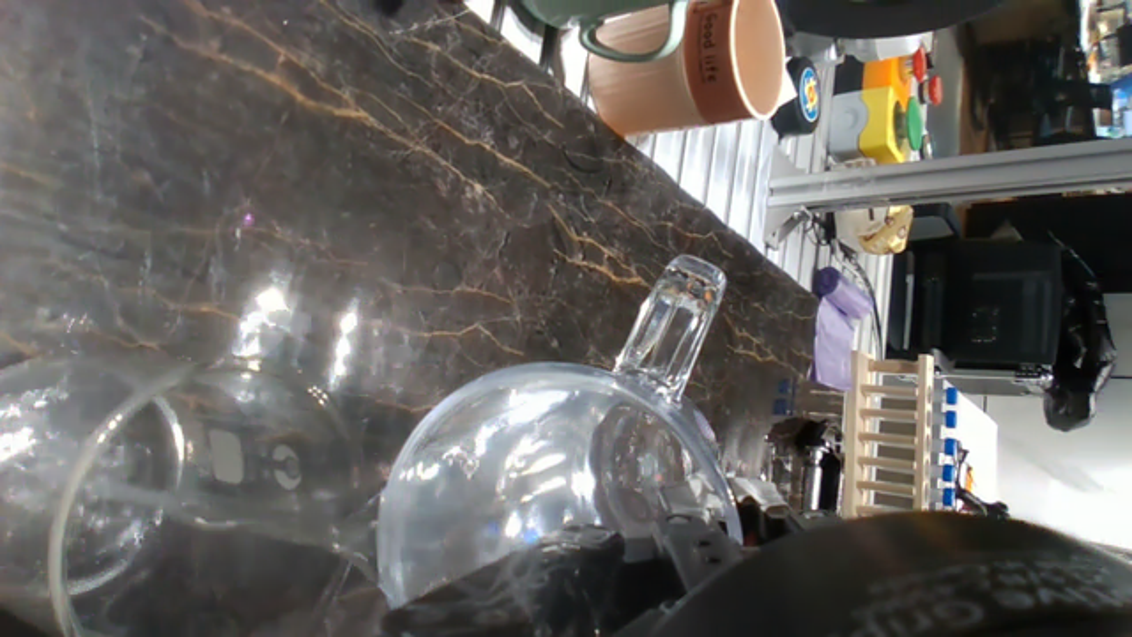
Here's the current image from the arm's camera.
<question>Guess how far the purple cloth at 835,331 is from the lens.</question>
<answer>The depth is 93.2 cm.</answer>
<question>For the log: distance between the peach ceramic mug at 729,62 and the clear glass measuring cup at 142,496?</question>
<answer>I'd say 37.4 cm.</answer>
